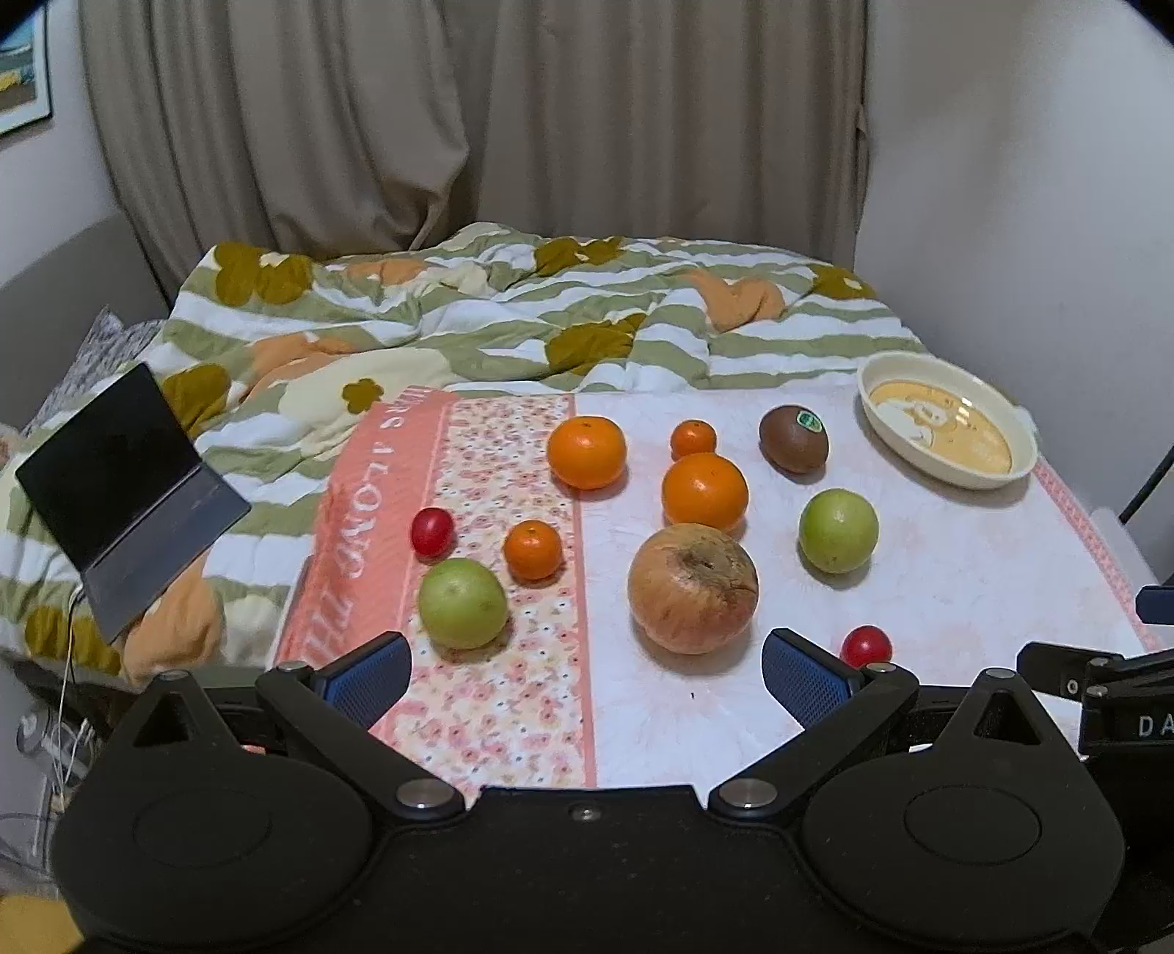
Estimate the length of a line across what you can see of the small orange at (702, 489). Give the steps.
Physical span ~ 5.7 cm
Edges: (663, 483), (748, 496)
Apparent span = sqrt((748 - 663)**2 + (496 - 483)**2) = 86 px
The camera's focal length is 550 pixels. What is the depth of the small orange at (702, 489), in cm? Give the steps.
Distance from the camera = focal length * physical span / apparent span = 550 * 5.7 / 86 = 36.5 cm
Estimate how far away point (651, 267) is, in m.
1.12
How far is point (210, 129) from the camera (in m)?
0.92
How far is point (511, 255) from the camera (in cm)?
113.8
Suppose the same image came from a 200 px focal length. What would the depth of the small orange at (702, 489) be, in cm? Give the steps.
Distance from the camera = focal length * physical span / apparent span = 200 * 5.7 / 86 = 13.3 cm
